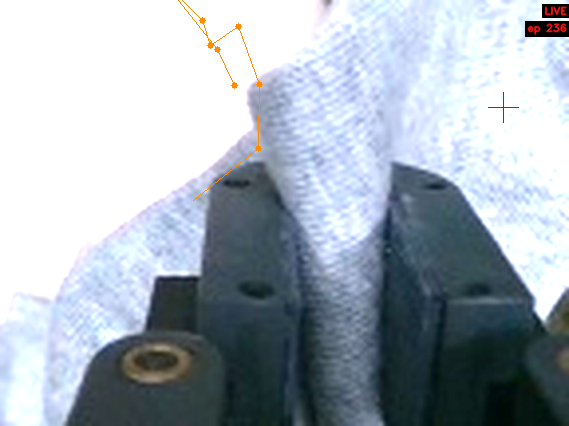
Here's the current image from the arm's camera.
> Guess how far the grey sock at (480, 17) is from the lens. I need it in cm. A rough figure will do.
13 centimetres
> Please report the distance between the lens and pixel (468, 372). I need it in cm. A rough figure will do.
8 centimetres
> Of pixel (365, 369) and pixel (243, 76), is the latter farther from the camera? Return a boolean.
true
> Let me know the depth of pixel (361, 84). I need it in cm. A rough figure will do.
10 centimetres
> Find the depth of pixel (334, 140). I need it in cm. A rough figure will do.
10 centimetres
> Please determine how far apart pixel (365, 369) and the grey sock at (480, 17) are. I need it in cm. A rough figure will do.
6 centimetres
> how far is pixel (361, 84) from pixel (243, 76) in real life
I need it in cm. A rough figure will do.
20 centimetres
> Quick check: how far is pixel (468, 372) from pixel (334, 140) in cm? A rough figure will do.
3 centimetres
